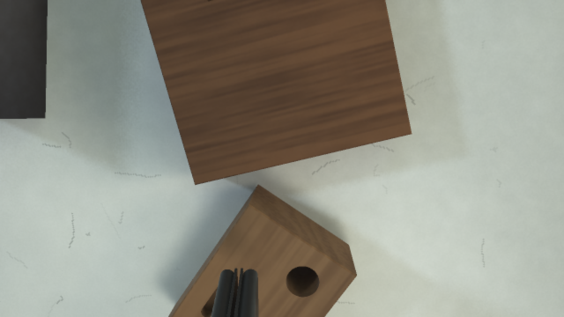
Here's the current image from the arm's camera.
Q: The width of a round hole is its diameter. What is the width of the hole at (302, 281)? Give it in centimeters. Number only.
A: 1.2
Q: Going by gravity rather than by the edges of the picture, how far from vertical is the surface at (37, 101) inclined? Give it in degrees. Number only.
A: 30
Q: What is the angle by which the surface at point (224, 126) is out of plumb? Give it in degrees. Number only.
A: 90
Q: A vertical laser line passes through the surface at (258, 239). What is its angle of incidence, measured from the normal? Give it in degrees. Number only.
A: 0
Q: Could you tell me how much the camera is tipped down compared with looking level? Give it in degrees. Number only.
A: 79
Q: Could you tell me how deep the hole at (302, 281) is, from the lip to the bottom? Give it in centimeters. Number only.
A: 1.7
